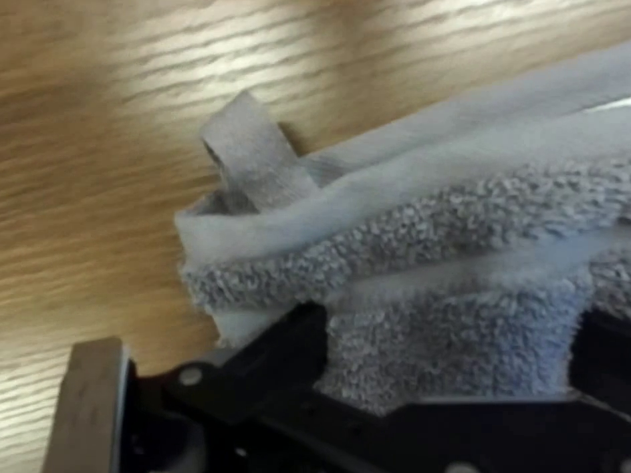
Q: Depth reading at the surface at 132,29?
A. 16.2 cm
B. 28.9 cm
C. 9.1 cm
D. 5.1 cm
A: A. 16.2 cm
Q: What's the distance to the towel located at 460,215 from the camera position?
A. 27.3 cm
B. 13.5 cm
A: B. 13.5 cm
Q: What's the depth to the surface at 57,311?
A. 8.6 cm
B. 18.2 cm
C. 4.0 cm
D. 1.9 cm
A: B. 18.2 cm
Q: What's the range from the camera to the surface at 615,145?
A. 2.9 cm
B. 13.1 cm
C. 6.2 cm
A: B. 13.1 cm
Q: farther from camera: the surface at 459,131 or the surface at 489,415?
A. the surface at 459,131
B. the surface at 489,415
A: A. the surface at 459,131
Q: Need depth of the surface at 602,322 from the camera.
A. 53.6 cm
B. 6.0 cm
C. 12.5 cm
D. 25.9 cm
A: C. 12.5 cm
Q: Find out if the surface at 283,154 is farther than 6 cm from the camera
A. Yes
B. No
A: A. Yes
